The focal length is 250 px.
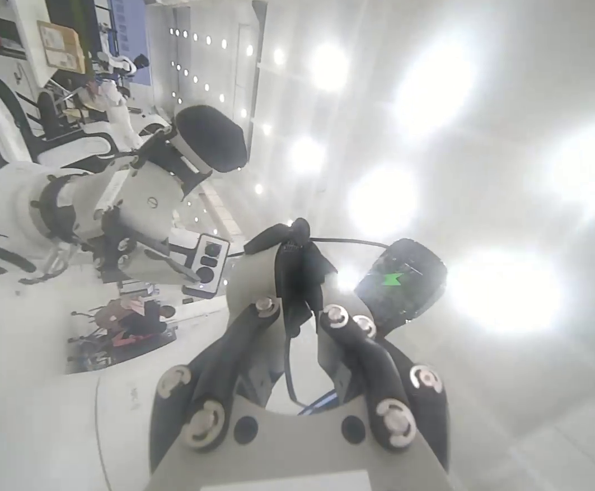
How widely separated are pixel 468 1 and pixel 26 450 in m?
4.970

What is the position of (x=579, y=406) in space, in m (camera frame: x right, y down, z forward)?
(3.790, 2.165, 3.152)

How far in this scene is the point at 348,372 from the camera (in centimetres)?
7.9

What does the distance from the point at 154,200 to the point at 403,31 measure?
15.545ft

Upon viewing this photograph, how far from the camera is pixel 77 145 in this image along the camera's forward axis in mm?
2053

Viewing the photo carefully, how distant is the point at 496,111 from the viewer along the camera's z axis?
308.6 centimetres

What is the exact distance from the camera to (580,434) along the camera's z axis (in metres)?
3.114

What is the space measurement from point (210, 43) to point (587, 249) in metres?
7.578

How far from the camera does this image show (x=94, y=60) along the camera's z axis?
2627mm

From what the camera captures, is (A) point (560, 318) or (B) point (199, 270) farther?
(A) point (560, 318)

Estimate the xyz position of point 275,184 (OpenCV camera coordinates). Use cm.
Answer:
(-44.1, -122.0, 508.6)

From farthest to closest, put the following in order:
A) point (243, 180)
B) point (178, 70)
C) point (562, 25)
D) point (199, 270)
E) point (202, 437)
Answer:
point (178, 70) → point (243, 180) → point (562, 25) → point (199, 270) → point (202, 437)

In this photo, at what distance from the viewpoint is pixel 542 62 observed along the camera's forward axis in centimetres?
281.2

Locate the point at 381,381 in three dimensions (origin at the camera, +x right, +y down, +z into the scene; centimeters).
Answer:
(2.3, 3.7, 6.7)

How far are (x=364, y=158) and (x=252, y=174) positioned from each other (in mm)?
2482

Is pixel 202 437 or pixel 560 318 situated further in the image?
pixel 560 318

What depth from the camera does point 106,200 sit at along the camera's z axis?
0.185 m

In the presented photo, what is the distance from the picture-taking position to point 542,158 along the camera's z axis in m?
2.912

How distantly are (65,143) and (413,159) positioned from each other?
3893 millimetres

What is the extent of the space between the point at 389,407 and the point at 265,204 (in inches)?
211.62

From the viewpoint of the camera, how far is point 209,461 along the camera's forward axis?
5.5 cm

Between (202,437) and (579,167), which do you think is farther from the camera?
(579,167)

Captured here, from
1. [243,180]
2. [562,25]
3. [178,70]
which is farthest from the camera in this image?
[178,70]
